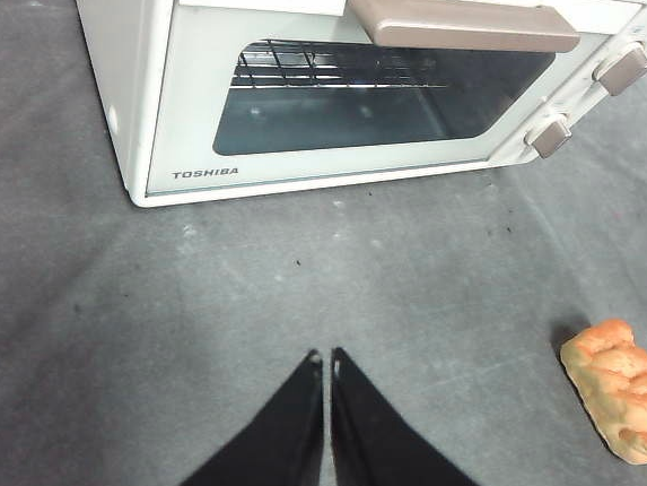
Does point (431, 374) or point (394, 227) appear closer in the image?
point (431, 374)

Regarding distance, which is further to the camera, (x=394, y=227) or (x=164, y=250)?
(x=394, y=227)

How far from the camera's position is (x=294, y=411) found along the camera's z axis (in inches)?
3.48

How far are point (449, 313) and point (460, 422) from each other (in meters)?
0.08

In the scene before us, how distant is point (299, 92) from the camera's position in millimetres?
432

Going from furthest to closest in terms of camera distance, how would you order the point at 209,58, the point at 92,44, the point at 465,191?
the point at 465,191, the point at 92,44, the point at 209,58

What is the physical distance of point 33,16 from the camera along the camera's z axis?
398 mm

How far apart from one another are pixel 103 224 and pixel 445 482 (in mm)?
311

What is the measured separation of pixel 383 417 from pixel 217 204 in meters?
0.30

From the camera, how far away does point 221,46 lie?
22.9cm

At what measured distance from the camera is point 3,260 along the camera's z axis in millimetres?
300

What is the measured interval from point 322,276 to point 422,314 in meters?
0.08

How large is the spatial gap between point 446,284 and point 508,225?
10.9cm

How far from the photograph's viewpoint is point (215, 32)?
220mm

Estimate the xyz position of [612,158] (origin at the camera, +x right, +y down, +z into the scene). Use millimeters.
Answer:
(340, -99, 604)

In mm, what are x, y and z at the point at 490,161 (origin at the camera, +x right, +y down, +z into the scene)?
(149, -73, 458)

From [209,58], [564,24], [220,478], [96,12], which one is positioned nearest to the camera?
[220,478]

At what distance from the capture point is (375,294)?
382 mm

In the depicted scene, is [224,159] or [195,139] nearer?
[195,139]

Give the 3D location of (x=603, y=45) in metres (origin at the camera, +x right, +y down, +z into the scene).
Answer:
(0.191, -0.134, 0.349)

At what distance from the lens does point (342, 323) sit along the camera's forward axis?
0.36 meters

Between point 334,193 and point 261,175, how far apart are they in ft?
0.31

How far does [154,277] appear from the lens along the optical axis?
327 millimetres
